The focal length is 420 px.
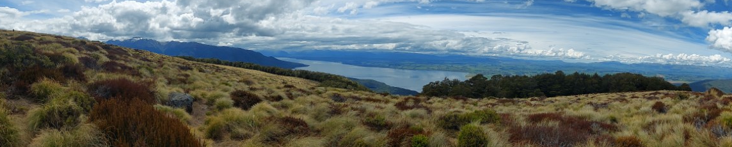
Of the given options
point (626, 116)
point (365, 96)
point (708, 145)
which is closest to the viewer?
point (708, 145)

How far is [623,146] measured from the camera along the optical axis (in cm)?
721

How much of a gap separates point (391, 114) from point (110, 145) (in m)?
8.25

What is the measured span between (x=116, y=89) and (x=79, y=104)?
3174 millimetres

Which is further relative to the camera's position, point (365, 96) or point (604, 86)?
point (604, 86)

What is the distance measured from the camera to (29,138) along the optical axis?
8793 mm

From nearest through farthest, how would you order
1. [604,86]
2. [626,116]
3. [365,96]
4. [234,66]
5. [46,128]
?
1. [46,128]
2. [626,116]
3. [365,96]
4. [604,86]
5. [234,66]

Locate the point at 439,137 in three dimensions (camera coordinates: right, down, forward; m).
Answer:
(1.68, 1.33, 8.65)

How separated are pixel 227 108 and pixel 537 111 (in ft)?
38.6

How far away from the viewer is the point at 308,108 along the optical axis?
48.3 feet

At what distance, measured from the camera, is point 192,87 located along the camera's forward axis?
22121 millimetres

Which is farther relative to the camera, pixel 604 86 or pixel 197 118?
pixel 604 86

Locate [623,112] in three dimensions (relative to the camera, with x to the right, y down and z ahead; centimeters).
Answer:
(989, 155, 1407)

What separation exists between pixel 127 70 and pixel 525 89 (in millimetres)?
52651

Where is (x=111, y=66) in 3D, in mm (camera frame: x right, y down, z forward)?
(-11585, -393, 24564)

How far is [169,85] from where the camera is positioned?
2148 cm

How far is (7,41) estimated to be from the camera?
32529 mm

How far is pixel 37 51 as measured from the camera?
23.8 metres

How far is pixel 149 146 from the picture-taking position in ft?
23.2

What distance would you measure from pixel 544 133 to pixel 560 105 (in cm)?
1349

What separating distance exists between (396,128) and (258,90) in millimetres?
13980

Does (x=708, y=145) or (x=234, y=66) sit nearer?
(x=708, y=145)

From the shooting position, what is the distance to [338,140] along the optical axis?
369 inches
